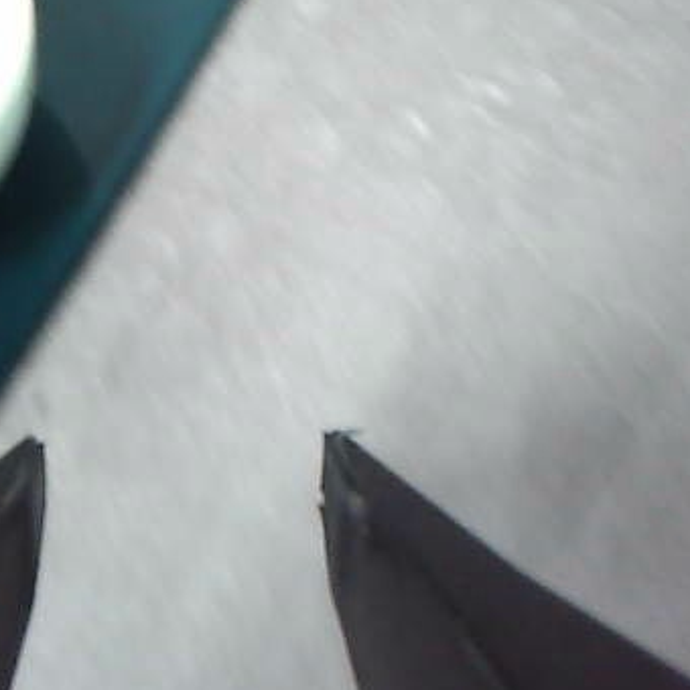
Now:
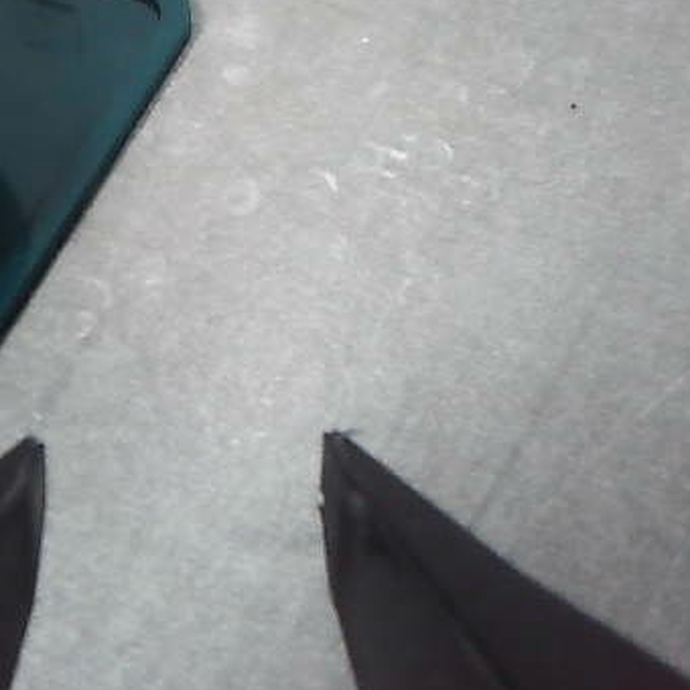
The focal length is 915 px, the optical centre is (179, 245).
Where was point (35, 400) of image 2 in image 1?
[98, 367]
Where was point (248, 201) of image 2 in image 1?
[326, 148]
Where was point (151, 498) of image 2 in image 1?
[223, 474]
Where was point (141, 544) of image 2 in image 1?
[213, 525]
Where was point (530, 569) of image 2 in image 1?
[642, 558]
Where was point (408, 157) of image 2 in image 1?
[507, 94]
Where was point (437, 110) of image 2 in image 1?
[539, 38]
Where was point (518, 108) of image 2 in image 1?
[633, 34]
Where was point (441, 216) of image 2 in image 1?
[543, 160]
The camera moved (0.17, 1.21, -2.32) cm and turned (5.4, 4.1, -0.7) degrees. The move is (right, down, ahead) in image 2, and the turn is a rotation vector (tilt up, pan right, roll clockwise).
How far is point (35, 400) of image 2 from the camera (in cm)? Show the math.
Same point in image 1: (98, 367)
Lens distortion: small
Corrected for the turn = (98, 367) rotated by (-5.4, -4.1, 0.7) degrees = (27, 456)
Shift in y = 456 − 400 = 56 px
Pixels from centre = 456 − 245 = 211 px
Depth = (focal length × move down − pixels from centre × move ahead) ÷ shift = (915 × 1.21 − 211 × (-2.32)) ÷ 56 = (1107.15 − (-489.52)) ÷ 56 = 1596.67 ÷ 56 = 28.5 cm
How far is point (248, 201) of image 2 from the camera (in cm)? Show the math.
Same point in image 1: (326, 148)
Lens distortion: small
Corrected for the turn = (326, 148) rotated by (-5.4, -4.1, 0.7) degrees = (259, 236)
Shift in y = 236 − 201 = 35 px
Pixels from centre = 236 − 245 = -9 px
Depth = (focal length × move down − pixels from centre × move ahead) ÷ shift = (915 × 1.21 − (-9) × (-2.32)) ÷ 35 = (1107.15 − 20.88) ÷ 35 = 1086.27 ÷ 35 = 31.0 cm
